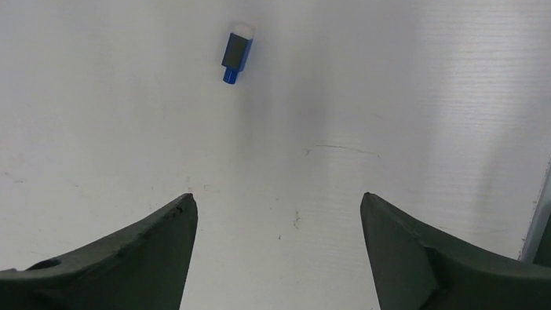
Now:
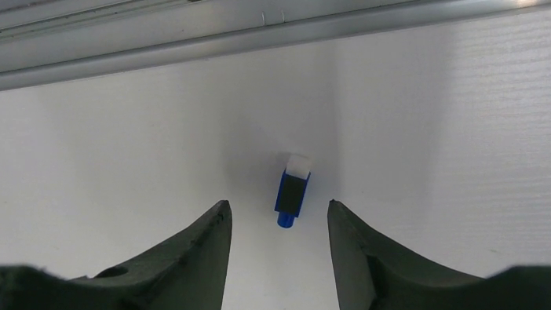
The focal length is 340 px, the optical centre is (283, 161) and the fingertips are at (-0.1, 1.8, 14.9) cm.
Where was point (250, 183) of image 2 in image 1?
[197, 39]
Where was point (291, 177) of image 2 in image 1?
[237, 37]
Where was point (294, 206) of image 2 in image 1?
[239, 61]
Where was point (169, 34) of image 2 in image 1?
out of view
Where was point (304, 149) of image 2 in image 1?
[251, 16]
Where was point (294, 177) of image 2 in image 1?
[240, 37]
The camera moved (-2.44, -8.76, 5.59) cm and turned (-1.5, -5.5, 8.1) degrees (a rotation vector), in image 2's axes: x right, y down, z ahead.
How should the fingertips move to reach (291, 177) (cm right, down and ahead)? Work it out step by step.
In image 1: (237, 37)
Lens distortion: small
Without the rotation = (237, 37) rotated by (1.5, 5.5, -8.1) degrees = (252, 34)
Parallax in y = 34 - 177 = -143 px
Pixels from centre = 34 - 161 = -127 px
Depth = (focal length * move down - pixels from centre * move ahead) / parallax = (340 * (-8.76) - (-127) * 5.59) / (-143) = (-2978.4 - (-709.93)) / (-143) = -2268.47 / (-143) = 15.9 cm
Right of the camera = (x - centre x) * depth / focal length = (291 - 283) * 15.9 / 340 = 0.4 cm
Down from the camera = (y - centre y) * depth / focal length = (177 - 161) * 15.9 / 340 = 0.7 cm
From the fingertips = (right, down, depth) - fingertips = (0.4, 0.7, 15.9) - (-0.1, 1.8, 14.9) = (0.5, -1.1, 1.0) cm
Would closing now pinch that exact spot? maybe
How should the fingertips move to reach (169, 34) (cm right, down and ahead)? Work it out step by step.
In image 1: out of view, so can't triangulate
Depth ~ 17.9 cm
Right of the camera = (x - centre x) * depth / focal length = (169 - 283) * 17.9 / 340 = -6.0 cm
Down from the camera = (y - centre y) * depth / focal length = (34 - 161) * 17.9 / 340 = -6.7 cm
From the fingertips = (right, down, depth) - fingertips = (-6.0, -6.7, 17.9) - (-0.1, 1.8, 14.9) = (-5.9, -8.5, 3.0) cm
Would closing now pinch that exact spot? no
